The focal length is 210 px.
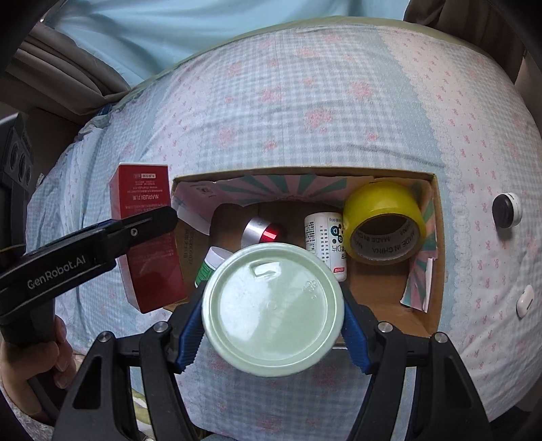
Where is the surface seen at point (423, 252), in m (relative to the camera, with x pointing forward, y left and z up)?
(0.179, -0.163, -0.022)

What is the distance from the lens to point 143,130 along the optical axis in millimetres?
443

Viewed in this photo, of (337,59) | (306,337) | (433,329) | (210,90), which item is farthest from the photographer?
(210,90)

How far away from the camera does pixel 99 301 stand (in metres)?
0.43

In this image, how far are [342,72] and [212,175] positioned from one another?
0.32 meters

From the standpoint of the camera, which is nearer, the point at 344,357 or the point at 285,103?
the point at 344,357

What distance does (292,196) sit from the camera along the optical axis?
10.36 inches

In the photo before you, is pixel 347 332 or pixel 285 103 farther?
pixel 285 103

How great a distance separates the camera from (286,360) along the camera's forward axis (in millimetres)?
76

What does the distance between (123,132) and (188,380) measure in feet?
2.33

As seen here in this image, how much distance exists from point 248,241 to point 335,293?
17.3 cm

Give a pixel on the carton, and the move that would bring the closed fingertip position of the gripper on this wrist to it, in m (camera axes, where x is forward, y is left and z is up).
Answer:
[437,244], offset (0.021, -0.155, 0.024)

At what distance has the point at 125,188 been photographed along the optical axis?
138 millimetres

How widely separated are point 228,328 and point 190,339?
0.73 inches

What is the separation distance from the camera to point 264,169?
0.21m

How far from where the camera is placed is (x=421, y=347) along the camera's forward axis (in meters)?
0.06

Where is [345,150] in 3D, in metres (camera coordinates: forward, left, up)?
(0.276, -0.108, 0.120)

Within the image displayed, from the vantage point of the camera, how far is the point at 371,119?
0.873ft
